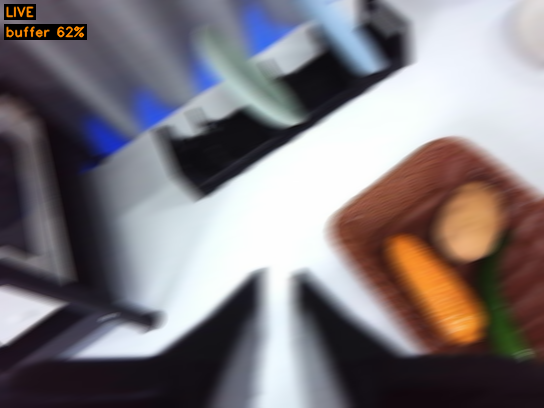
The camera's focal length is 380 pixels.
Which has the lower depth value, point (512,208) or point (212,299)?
That's point (512,208).
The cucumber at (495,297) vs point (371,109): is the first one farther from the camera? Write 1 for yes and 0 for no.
0
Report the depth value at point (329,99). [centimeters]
Somewhere near 63 centimetres.
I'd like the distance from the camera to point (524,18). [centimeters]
It's about 58 centimetres away.
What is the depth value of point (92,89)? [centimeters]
The depth is 67 centimetres.
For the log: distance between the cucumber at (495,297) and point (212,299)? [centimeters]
Roughly 36 centimetres in a straight line.
